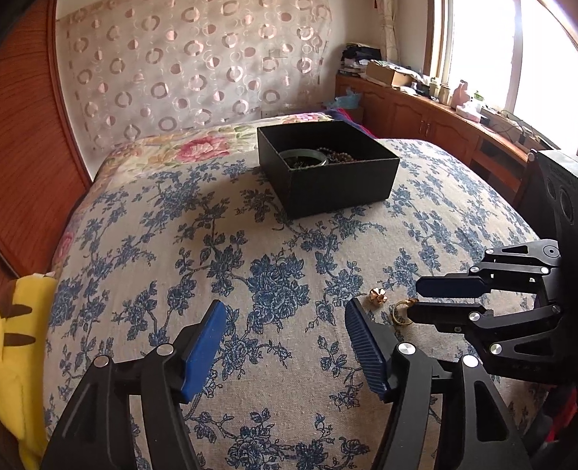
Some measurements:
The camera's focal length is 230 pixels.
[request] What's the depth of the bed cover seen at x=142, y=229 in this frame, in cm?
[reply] It's about 22.6 centimeters away.
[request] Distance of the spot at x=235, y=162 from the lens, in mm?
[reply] 324 millimeters.
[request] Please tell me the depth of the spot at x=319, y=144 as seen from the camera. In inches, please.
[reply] Around 12.7 inches.
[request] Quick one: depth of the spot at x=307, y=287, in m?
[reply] About 0.180 meters from the camera.
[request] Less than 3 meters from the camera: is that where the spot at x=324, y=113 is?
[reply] yes
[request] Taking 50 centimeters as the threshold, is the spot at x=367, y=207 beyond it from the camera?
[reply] no
